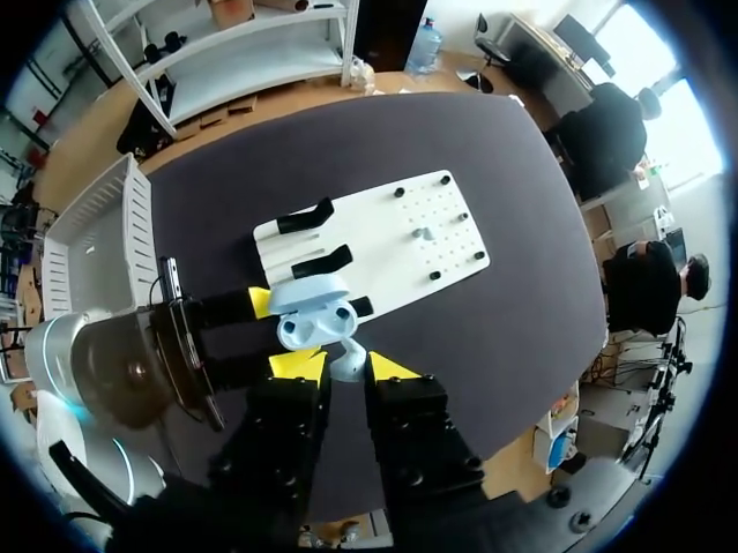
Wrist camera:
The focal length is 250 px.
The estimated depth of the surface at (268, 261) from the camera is 0.28 meters.
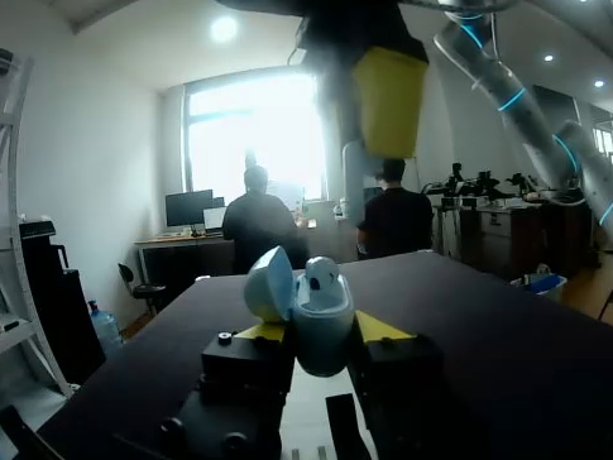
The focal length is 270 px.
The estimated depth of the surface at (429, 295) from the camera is 0.43 meters.
